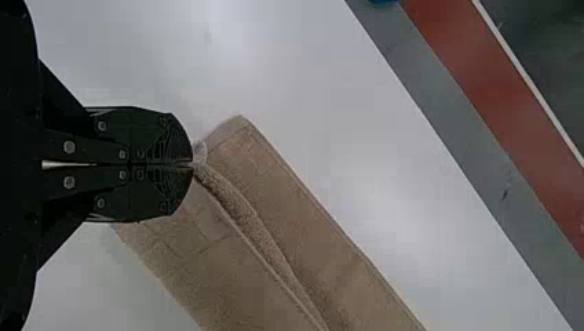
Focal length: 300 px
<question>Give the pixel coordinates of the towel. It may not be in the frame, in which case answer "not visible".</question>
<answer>x=357, y=275</answer>
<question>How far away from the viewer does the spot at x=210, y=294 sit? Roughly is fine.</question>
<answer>299 mm</answer>
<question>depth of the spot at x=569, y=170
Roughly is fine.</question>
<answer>2492 mm</answer>
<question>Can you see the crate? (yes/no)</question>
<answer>no</answer>
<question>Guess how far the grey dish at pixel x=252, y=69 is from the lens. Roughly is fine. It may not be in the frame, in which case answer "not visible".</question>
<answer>not visible</answer>
